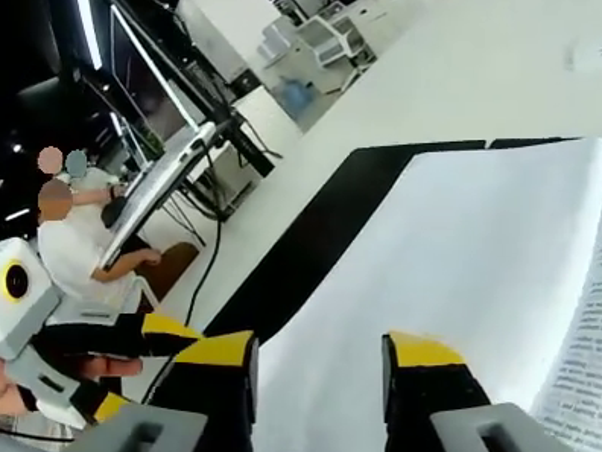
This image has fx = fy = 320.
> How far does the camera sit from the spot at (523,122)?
approximately 8.1 in
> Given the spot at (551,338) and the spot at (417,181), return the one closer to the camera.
the spot at (551,338)
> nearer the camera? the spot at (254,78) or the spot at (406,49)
the spot at (406,49)
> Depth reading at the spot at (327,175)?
approximately 15.0 in
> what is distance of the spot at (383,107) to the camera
approximately 16.3 in
